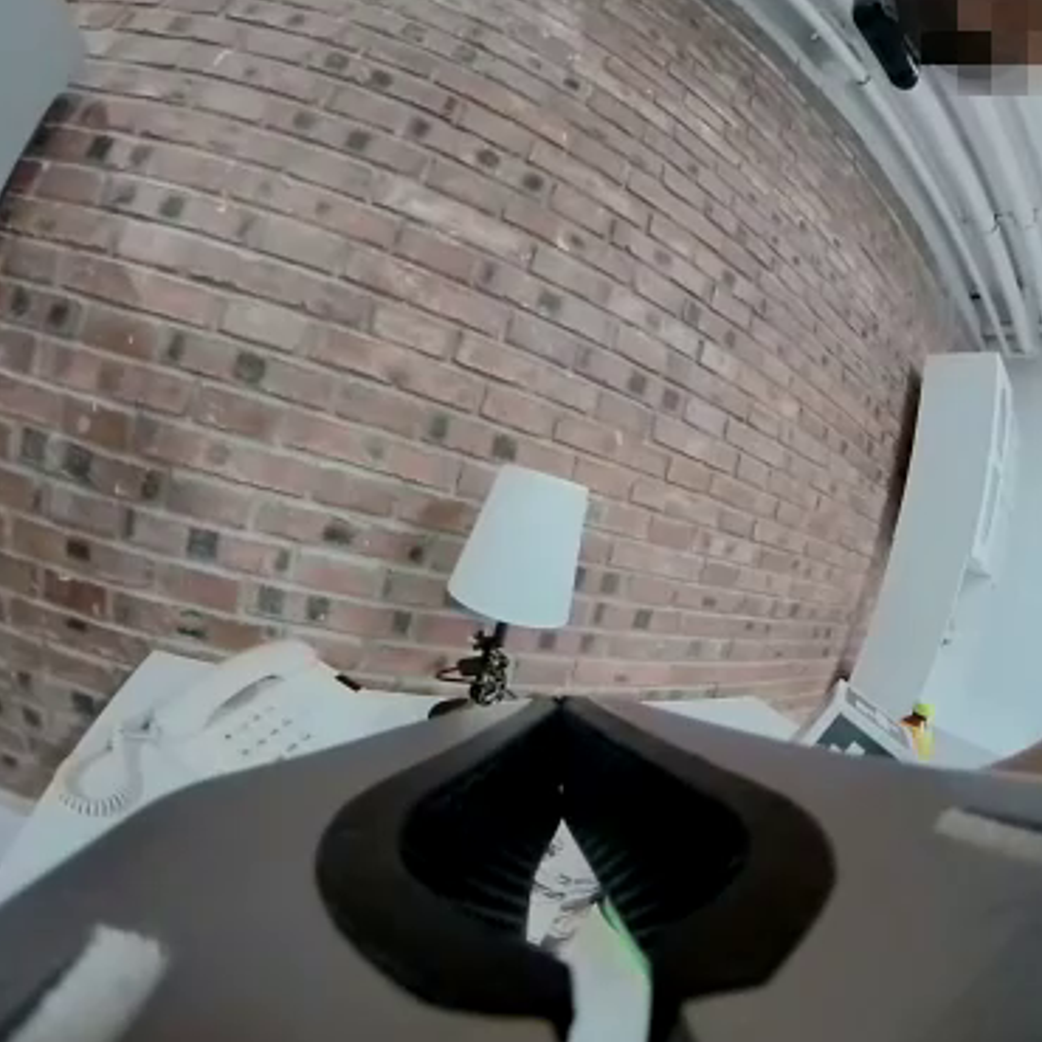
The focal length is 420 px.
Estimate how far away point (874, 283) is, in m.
1.106
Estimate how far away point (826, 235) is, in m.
0.959
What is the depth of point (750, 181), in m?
0.803
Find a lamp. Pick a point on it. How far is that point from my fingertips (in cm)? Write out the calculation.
Where the fingertips would meet: at (597, 688), depth ≈ 11.0 cm
Lamp: at (516, 547), depth ≈ 48.0 cm
Ahead = object depth - fingertip depth = 48.0 - 11.0 = 37.0 cm
Right of the fingertips ≈ -6.7 cm
Down from the fingertips ≈ 0.8 cm
Straight-line distance = √(ahead² + right² + down²) = √(37.0² + (-6.7)² + 0.8²) = 37.6 cm
